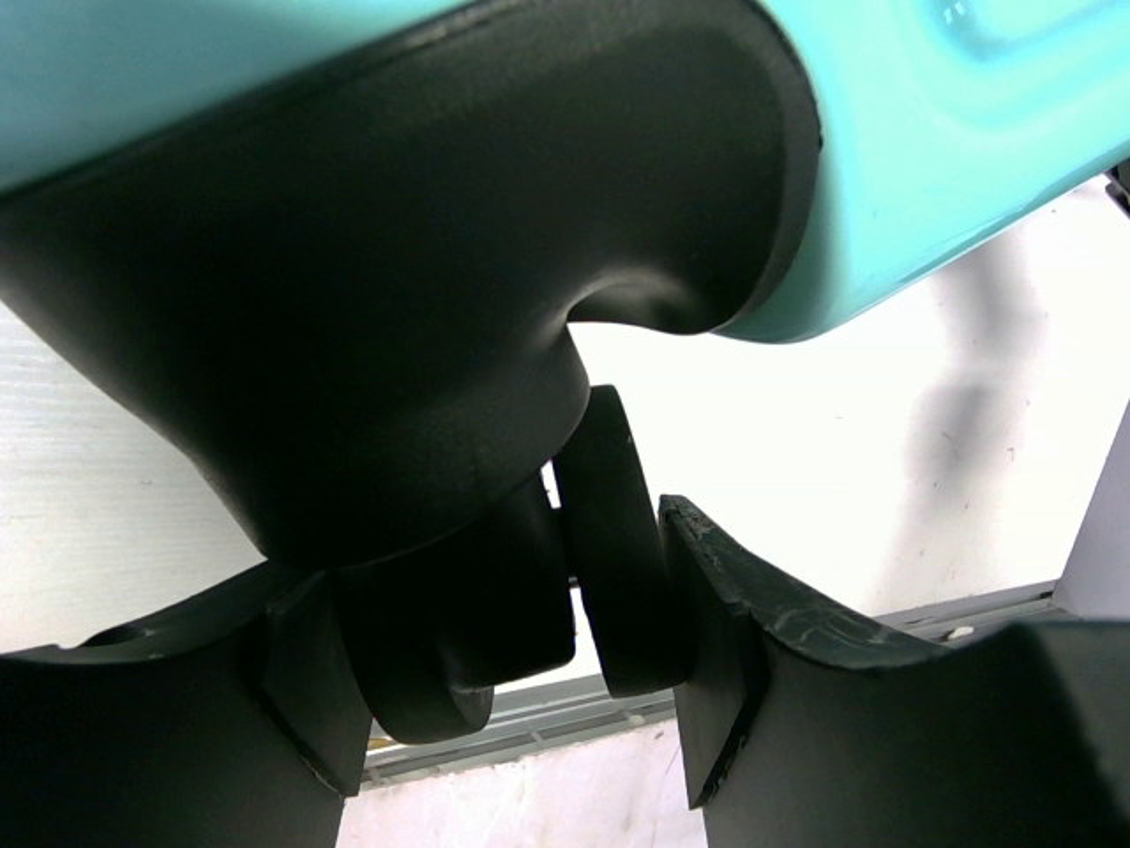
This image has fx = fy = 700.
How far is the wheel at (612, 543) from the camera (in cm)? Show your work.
Physical size ≈ 1.4 cm
Opposite edges: (572, 555), (658, 530)
Size in pixels = √((658 - 572)² + (555 - 530)²) = 90 px
Depth = focal length · physical size / size in pixels = 700 · 1.4 / 90 = 10.9 cm
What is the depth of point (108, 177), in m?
0.055
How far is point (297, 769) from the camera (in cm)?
9.0
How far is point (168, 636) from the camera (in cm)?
7.2
